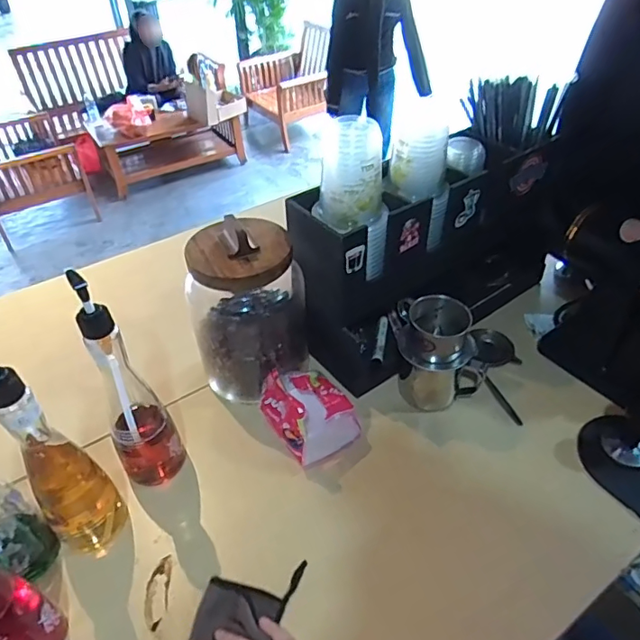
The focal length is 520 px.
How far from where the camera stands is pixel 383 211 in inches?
24.66

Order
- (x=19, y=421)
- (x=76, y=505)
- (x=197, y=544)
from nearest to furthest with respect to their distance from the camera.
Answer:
(x=19, y=421) → (x=76, y=505) → (x=197, y=544)

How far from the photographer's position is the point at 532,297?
836 millimetres

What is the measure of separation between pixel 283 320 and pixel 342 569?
29.3 centimetres

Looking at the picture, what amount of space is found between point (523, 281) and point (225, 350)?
0.548 metres

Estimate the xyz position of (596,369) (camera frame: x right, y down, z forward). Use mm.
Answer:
(380, 68, 713)

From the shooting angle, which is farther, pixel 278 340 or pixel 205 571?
pixel 278 340

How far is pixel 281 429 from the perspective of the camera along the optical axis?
63.6 centimetres

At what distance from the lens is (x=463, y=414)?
0.681 metres

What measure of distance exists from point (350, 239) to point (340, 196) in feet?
0.164

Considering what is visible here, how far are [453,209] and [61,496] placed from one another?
1.825 feet

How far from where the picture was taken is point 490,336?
768 millimetres

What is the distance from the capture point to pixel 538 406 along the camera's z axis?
68.7 cm

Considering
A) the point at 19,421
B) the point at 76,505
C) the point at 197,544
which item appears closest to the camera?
the point at 19,421

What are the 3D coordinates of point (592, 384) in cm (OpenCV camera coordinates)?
(38.0, 9.0, 72.3)

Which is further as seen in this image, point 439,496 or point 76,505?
point 439,496

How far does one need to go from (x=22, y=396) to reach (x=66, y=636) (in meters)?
0.242

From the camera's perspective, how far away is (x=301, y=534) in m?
0.577

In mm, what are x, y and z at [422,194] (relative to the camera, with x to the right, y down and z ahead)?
(129, -159, 656)

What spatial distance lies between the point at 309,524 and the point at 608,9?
2.373 ft

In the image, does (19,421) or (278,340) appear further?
(278,340)

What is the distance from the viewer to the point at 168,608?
517 millimetres

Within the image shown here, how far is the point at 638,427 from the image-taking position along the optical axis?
0.595 m
